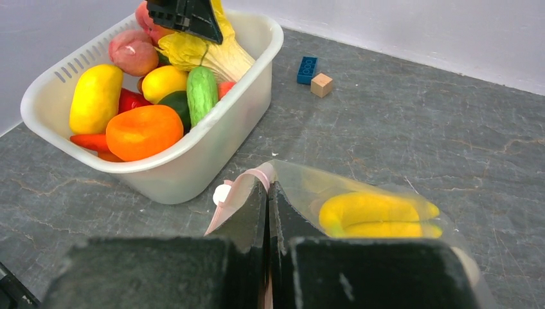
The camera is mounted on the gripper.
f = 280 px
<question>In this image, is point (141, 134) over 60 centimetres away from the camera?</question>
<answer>No.</answer>
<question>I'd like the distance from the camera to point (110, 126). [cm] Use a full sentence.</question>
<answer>Measured from the camera, point (110, 126) is 31.3 centimetres away.</answer>
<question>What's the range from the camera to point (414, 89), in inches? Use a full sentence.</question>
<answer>The depth of point (414, 89) is 21.2 inches.</answer>
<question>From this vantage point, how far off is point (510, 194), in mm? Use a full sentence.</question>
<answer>Looking through the camera, point (510, 194) is about 401 millimetres away.</answer>
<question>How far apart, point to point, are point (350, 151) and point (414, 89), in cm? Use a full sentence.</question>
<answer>Between point (350, 151) and point (414, 89), the distance is 20.6 centimetres.</answer>
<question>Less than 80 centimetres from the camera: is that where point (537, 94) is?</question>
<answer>Yes.</answer>
